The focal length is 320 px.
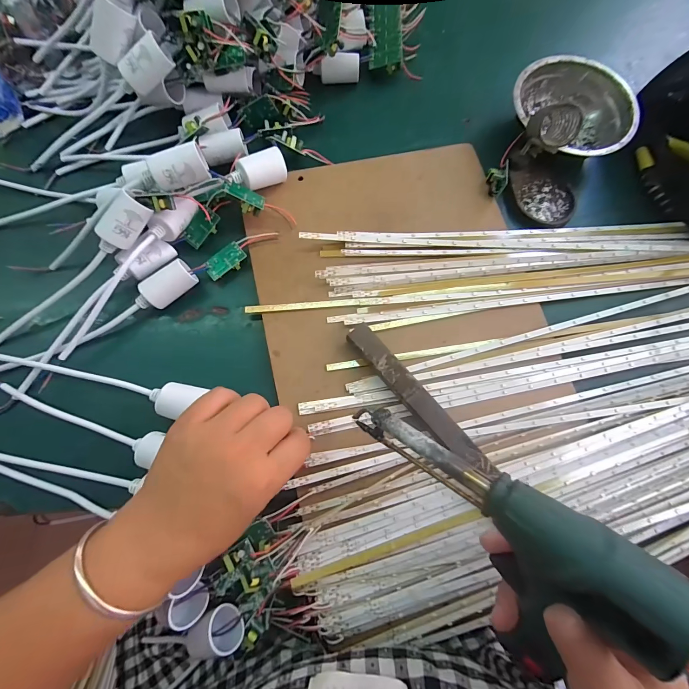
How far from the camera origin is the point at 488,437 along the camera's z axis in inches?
10.94

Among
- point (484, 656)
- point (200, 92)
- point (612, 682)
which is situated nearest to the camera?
point (612, 682)

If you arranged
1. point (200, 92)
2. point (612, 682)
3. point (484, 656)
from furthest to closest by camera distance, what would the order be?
1. point (200, 92)
2. point (484, 656)
3. point (612, 682)

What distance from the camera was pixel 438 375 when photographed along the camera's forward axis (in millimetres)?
287

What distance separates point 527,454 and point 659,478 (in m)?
0.112

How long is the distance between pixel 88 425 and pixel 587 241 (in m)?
0.491

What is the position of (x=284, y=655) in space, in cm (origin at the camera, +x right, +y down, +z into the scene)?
(-4.8, 24.8, 25.6)

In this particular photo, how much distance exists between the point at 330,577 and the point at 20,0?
2.016ft

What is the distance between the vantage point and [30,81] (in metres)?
0.343

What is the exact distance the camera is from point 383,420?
0.727 feet

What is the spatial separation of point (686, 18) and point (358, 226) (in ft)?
1.779

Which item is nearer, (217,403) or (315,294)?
(217,403)

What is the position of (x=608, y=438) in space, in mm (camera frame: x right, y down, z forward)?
(229, 81, 278)

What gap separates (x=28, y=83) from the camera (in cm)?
34.3

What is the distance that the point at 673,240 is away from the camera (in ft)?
1.060

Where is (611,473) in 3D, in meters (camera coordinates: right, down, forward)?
(0.227, 0.110, 0.273)

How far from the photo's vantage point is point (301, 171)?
337 mm

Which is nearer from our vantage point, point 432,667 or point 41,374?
point 432,667

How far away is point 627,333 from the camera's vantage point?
30.1cm

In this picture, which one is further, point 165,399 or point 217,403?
point 165,399

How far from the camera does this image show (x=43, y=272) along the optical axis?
0.307 m

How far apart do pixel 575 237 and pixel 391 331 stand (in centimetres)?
21.6

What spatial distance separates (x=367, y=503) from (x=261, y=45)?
408 millimetres
